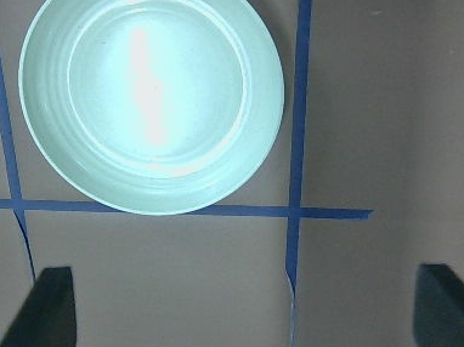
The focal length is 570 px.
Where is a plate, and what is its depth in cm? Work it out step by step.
Pixel: (151, 72)
Opposite edges: (20, 85), (283, 85)
Apparent size = 283 − 20 = 263 px
Real size ≈ 19.5 cm
Depth = focal length × real size ÷ apparent size = 570 × 19.5 ÷ 263 = 42.3 cm
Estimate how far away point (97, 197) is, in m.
0.45
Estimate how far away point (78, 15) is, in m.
0.41
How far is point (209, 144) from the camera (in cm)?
44.4
